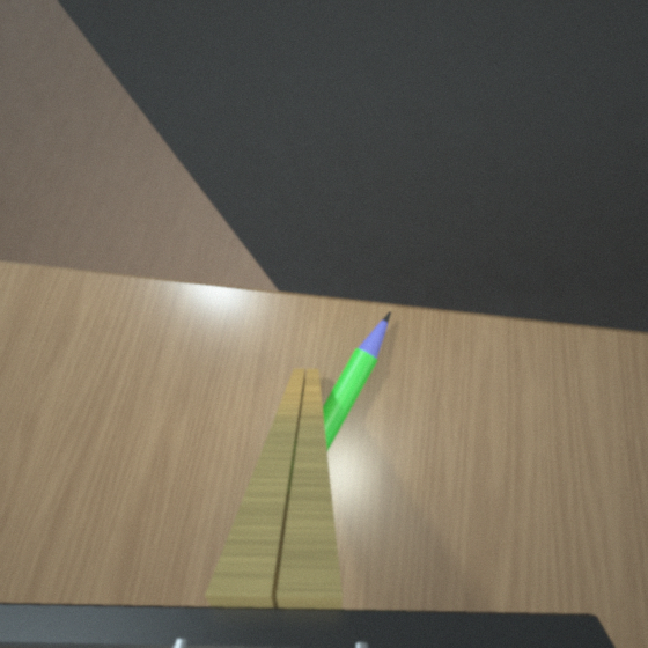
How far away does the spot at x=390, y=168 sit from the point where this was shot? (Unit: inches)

12.4 inches

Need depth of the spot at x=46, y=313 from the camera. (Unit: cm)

17.3 centimetres

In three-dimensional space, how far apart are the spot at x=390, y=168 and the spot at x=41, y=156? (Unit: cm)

169.0 centimetres

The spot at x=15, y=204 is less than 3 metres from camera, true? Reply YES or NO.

YES

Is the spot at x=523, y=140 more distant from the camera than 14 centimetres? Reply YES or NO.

YES

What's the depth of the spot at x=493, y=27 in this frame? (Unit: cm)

18.8 centimetres

